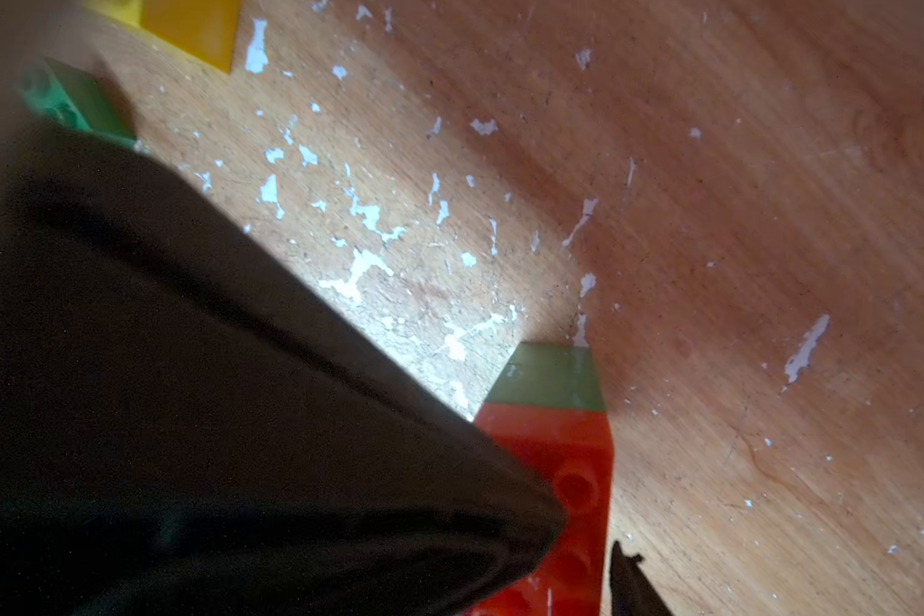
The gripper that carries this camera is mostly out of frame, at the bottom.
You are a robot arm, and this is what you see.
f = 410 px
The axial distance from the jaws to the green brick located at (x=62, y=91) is 128mm.
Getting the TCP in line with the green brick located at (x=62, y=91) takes 188mm left and 101mm up.
